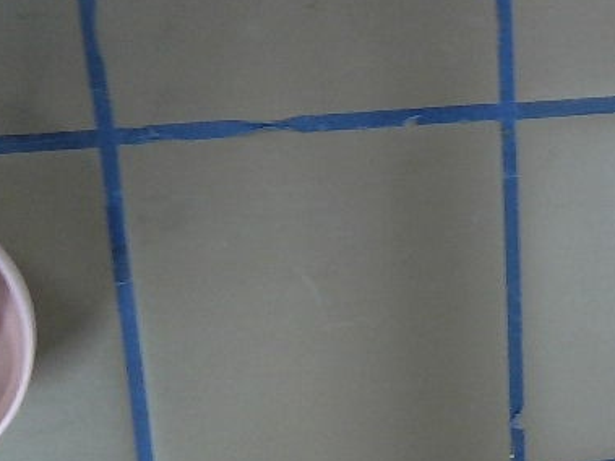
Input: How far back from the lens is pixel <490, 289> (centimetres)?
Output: About 46.6 centimetres.
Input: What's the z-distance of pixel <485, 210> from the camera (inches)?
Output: Around 18.1 inches.
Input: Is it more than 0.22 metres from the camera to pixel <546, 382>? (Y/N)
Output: Y
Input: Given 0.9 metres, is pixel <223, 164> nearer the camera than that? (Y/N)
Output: Y
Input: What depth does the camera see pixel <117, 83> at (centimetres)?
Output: That's 43.2 centimetres.
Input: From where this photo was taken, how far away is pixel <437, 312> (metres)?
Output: It's 0.465 metres away.
